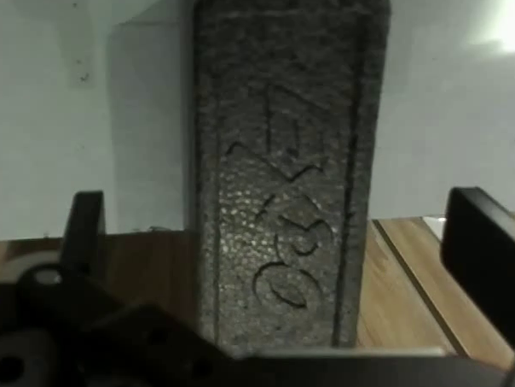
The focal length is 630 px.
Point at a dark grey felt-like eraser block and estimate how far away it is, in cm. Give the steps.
Pixel: (286, 28)
Edge pixels: (194, 165), (371, 160)
Apparent size = sqrt((371 - 194)^2 + (165 - 160)^2) = 177 px
Actual size ≈ 4.6 cm
Distance from the camera = focal length * actual size / apparent size = 630 * 4.6 / 177 = 16.4 cm
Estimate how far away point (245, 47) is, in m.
0.15
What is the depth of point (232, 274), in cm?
17.3
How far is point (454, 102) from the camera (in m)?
0.19
